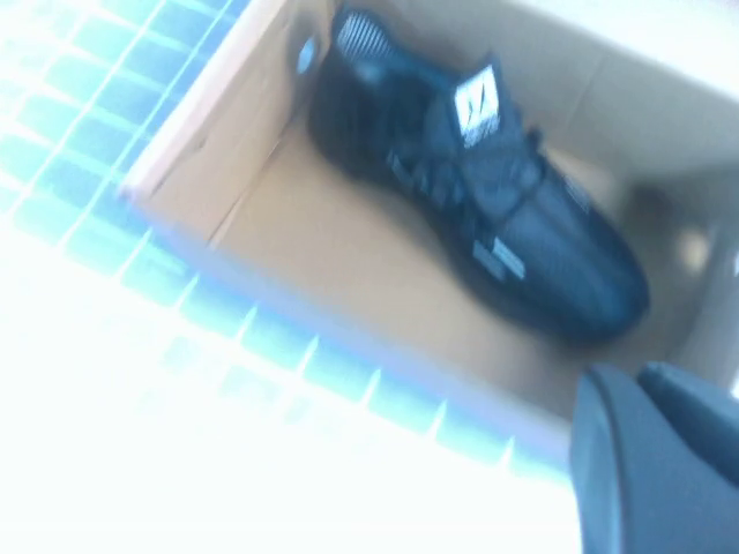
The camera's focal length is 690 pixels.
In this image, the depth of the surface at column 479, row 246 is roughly 17.0 inches.
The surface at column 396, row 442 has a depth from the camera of 17.6 inches.
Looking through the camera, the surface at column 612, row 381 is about 4.2 inches away.
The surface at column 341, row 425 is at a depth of 17.8 inches.
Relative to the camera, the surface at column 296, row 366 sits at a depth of 18.2 inches.
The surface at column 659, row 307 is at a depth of 18.3 inches.
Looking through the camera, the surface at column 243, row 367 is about 18.3 inches away.
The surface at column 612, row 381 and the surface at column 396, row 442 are 13.8 inches apart.
